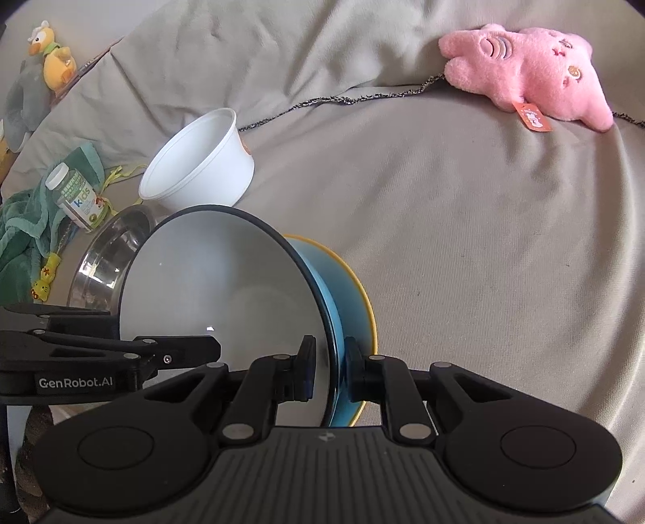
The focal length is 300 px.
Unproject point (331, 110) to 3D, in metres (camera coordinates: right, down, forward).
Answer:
(0.005, -0.231, 0.385)

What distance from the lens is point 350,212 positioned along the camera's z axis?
274 mm

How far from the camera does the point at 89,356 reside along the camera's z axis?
0.091 m

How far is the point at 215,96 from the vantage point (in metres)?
0.436

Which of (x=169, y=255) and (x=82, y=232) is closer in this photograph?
(x=169, y=255)

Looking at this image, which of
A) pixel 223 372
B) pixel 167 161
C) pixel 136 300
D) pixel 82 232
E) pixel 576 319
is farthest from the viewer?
pixel 82 232

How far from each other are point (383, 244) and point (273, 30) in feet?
1.197

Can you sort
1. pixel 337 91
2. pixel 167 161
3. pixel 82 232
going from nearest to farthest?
pixel 167 161
pixel 337 91
pixel 82 232

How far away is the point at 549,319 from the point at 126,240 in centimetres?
43.1

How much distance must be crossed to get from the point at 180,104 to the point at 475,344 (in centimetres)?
58.6

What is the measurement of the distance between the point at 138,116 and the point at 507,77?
666 mm

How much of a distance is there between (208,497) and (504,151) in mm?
341

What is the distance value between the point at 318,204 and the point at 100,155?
66.1 centimetres

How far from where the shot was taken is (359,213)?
27.0 centimetres

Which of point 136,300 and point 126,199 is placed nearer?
point 136,300

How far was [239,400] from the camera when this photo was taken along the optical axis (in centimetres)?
6.8

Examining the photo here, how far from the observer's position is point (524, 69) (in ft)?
0.792

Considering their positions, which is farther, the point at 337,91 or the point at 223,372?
the point at 337,91

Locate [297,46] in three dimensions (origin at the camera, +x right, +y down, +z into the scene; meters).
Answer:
(-0.045, -0.335, 0.352)

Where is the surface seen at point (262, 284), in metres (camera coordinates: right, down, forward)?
(-0.037, 0.007, 0.169)

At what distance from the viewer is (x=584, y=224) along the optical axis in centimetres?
19.2

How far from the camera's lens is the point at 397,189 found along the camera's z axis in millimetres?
271

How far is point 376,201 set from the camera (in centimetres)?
27.2
